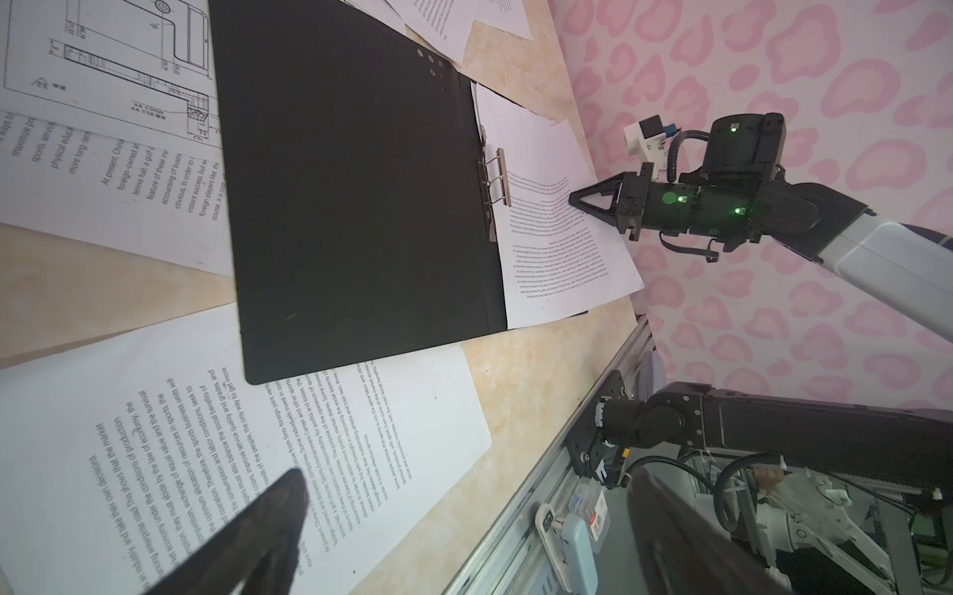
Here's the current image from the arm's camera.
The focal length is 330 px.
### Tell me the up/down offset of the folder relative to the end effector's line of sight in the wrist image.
4.4 cm up

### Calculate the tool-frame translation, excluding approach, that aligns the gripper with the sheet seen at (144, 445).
17.5 cm to the left, 6.2 cm down

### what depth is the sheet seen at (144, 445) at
18.3 cm

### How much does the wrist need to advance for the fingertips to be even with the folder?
25.2 cm

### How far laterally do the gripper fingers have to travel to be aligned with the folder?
8.9 cm to the left

